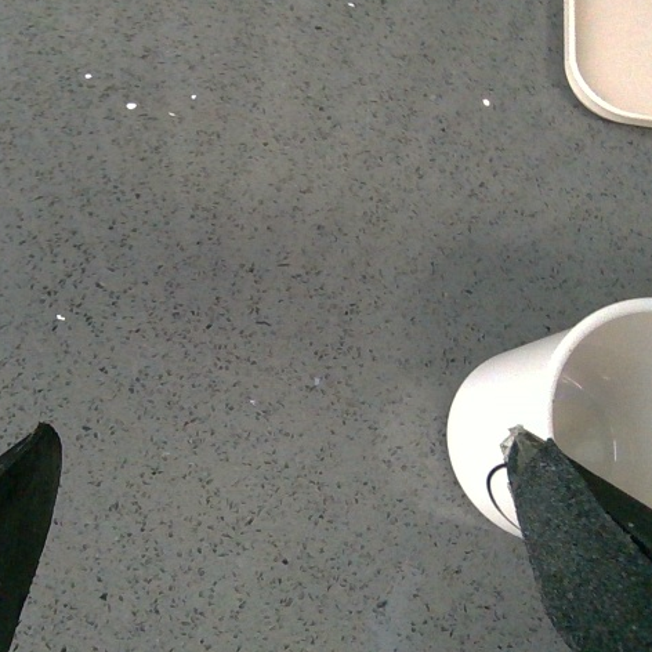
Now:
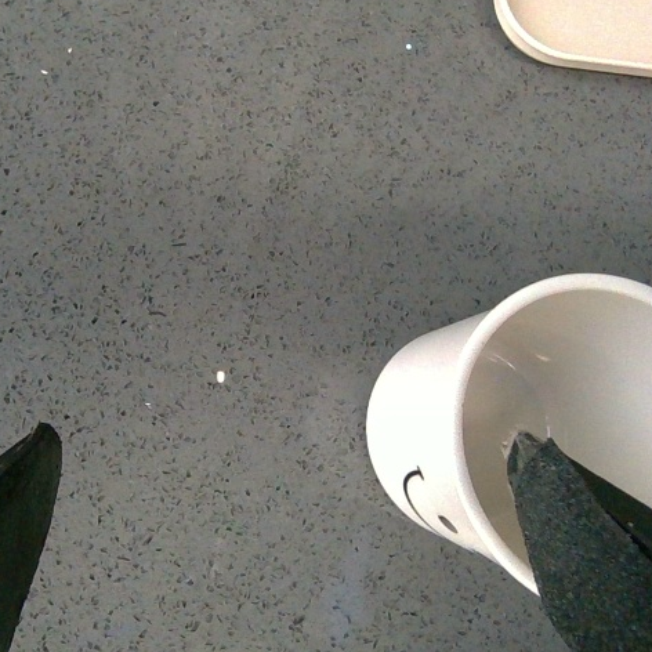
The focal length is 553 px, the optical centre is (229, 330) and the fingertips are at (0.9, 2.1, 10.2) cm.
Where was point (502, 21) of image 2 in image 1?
[572, 83]
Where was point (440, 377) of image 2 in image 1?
[525, 381]
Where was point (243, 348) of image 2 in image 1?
[337, 357]
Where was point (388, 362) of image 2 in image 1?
[467, 377]
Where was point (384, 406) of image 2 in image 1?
[466, 413]
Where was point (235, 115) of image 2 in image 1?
[334, 156]
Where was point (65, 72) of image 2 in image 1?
[190, 115]
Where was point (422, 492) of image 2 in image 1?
[504, 488]
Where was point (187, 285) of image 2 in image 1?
[289, 300]
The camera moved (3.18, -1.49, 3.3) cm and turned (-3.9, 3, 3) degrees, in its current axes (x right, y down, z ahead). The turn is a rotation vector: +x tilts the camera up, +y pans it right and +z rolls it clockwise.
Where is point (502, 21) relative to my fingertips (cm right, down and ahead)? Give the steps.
Same point in image 1: (572, 83)
Lens distortion: small
With the camera's turn undone = (572, 83) rotated by (3.9, -3, -3) degrees = (530, 28)
Parallax in x = 530 - 502 = 28 px
Pixels from centre = 530 - 229 = 301 px
Depth = (focal length * move right - pixels from centre * move ahead) / parallax = (553 * 3.18 - 301 * 3.3) / 28 = (1758.54 - 993.3) / 28 = 765.24 / 28 = 27.3 cm
Right of the camera ≈ 13.7 cm
Down from the camera ≈ -15.4 cm
Offset = (right, down, depth) - fingertips = (13.7, -15.4, 27.3) - (0.9, 2.1, 10.2) = (12.8, -17.5, 17.1) cm
Would closing now pinch that exact spot? no
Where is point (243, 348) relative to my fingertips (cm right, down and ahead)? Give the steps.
Same point in image 1: (337, 357)
Lens distortion: small
With the camera's turn undone = (337, 357) rotated by (3.9, -3, -3) degrees = (307, 314)
Parallax in x = 307 - 243 = 64 px
Pixels from centre = 307 - 229 = 78 px
Depth = (focal length * move right - pixels from centre * move ahead) / parallax = (553 * 3.18 - 78 * 3.3) / 64 = (1758.54 - 257.4) / 64 = 1501.14 / 64 = 23.5 cm
Right of the camera = (x - centre x) * depth / focal length = (243 - 229) * 23.5 / 553 = 0.6 cm
Down from the camera = (y - centre y) * depth / focal length = (348 - 330) * 23.5 / 553 = 0.8 cm
Offset = (right, down, depth) - fingertips = (0.6, 0.8, 23.5) - (0.9, 2.1, 10.2) = (-0.3, -1.3, 13.3) cm
Would closing now pinch that exact spot? no
